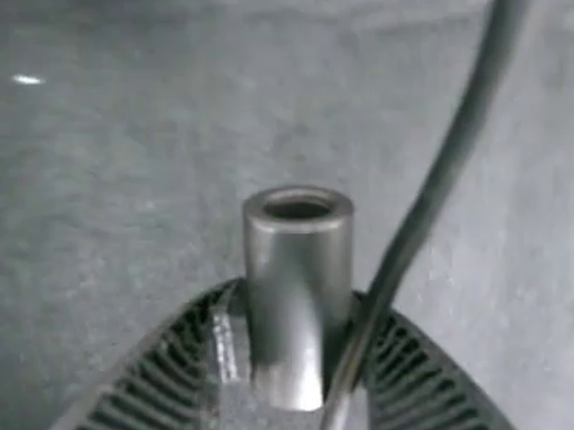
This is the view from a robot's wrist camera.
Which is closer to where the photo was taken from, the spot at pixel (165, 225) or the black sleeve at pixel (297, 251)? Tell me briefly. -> Should be the black sleeve at pixel (297, 251).
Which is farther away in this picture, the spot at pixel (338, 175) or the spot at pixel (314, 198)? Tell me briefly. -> The spot at pixel (338, 175).
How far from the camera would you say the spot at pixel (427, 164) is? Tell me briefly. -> 219 mm, roughly.
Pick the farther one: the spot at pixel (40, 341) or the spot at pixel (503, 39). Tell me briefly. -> The spot at pixel (40, 341) is more distant.
